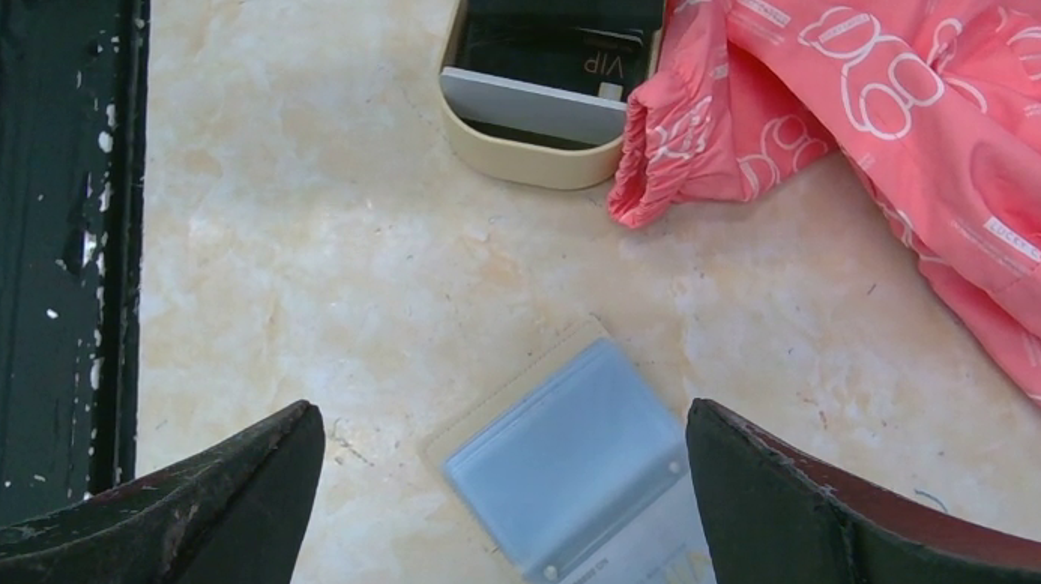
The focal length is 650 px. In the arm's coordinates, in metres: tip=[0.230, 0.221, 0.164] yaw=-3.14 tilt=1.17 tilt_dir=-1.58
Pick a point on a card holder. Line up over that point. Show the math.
Card holder: pixel (559, 460)
Spot straight below the gripper: (497, 470)
Offset right in the picture ≈ 0.027 m
Offset up in the picture ≈ 0.005 m
Picture right, in the arm's axes = (cos(yaw), sin(yaw)) = (cos(-3.14), sin(-3.14)) = (-1.000, -0.002)
Picture up, in the arm's axes = (-sin(yaw), cos(yaw)) = (0.002, -1.000)
Move = offset right × picture right + offset up × picture up = 0.027 × (-1.000, -0.002) + 0.005 × (0.002, -1.000) = (-0.027, -0.005) m
New position = tip + move = (0.230, 0.221) + (-0.027, -0.005) = (0.203, 0.216) m
Distance to move = √((-0.027)² + (-0.005)²) = 0.027 m
Lined up before moving (within 0.02 m)? 0.027 ≥ 0.02, so no
